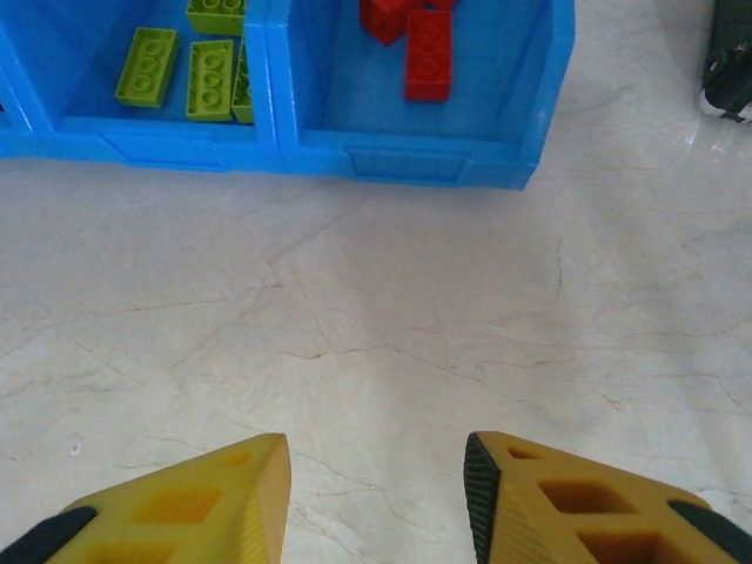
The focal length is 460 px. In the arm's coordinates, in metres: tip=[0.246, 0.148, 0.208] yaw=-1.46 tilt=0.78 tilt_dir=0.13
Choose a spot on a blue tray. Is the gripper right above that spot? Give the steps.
Blue tray: pixel (335, 116)
Going straight down, the gripper lands at: (382, 443)
Offset right in the picture ~ -0.031 m
Offset up in the picture ~ 0.228 m
Picture right, in the arm's axes = (cos(yaw), sin(yaw)) = (cos(-1.46), sin(-1.46)) = (0.111, -0.994)
Picture up, in the arm's axes = (-sin(yaw), cos(yaw)) = (0.994, 0.111)
Move = offset right * picture right + offset up * picture up = -0.031 * (0.111, -0.994) + 0.228 * (0.994, 0.111) = (0.223, 0.056) m
Target = tip + move = (0.246, 0.148) + (0.223, 0.056) = (0.469, 0.204) m
Length of the move = sqrt(0.223**2 + 0.056**2) = 0.230 m
Lined up (within 0.02 m)? 0.230 >= 0.02, so no
